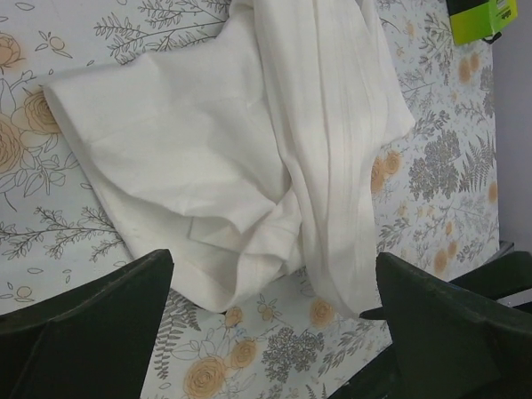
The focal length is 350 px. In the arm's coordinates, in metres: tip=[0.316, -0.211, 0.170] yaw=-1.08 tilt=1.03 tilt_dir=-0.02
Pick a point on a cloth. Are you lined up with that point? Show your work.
Cloth: pixel (232, 164)
Where the gripper would land, going straight down: (149, 234)
Gap right in the image: about 0.066 m
Gap up in the image: about 0.056 m
Image right, in the arm's axes = (cos(yaw), sin(yaw)) = (cos(-1.08), sin(-1.08)) = (0.471, -0.882)
Image up, in the arm's axes = (-sin(yaw), cos(yaw)) = (0.882, 0.471)
Move = gap right * image right + gap up * image up = 0.066 * (0.471, -0.882) + 0.056 * (0.882, 0.471) = (0.080, -0.032) m
Target = tip + move = (0.316, -0.211) + (0.080, -0.032) = (0.396, -0.243) m
Length of the move = sqrt(0.080^2 + (-0.032)^2) = 0.086 m
Lined up (within 0.02 m)? 0.086 >= 0.02, so no
